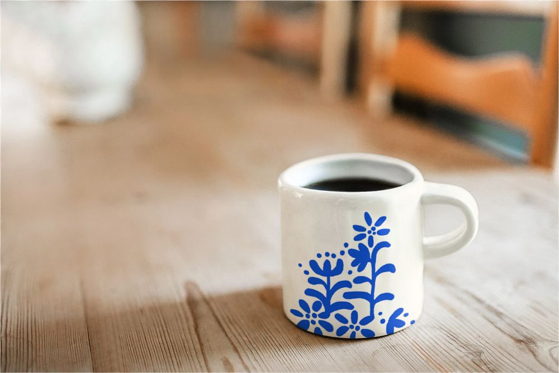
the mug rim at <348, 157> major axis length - 87 millimeters
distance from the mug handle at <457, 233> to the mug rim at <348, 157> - 83 millimeters
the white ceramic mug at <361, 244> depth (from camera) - 484 millimeters
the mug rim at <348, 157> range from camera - 540 millimeters
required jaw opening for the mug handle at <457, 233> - 35 millimeters
